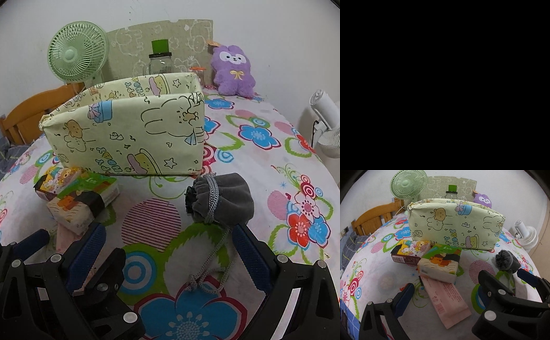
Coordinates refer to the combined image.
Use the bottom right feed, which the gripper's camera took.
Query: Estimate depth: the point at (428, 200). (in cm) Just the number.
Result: 20.5
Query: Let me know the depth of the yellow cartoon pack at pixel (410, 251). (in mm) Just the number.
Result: 138
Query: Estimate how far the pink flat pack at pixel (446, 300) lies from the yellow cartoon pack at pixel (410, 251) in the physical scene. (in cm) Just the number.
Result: 10.4
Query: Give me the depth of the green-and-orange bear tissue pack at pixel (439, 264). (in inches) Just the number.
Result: 4.2
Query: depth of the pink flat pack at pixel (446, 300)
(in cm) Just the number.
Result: 9.4
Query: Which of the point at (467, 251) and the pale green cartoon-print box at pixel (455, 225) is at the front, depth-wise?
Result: pale green cartoon-print box at pixel (455, 225)
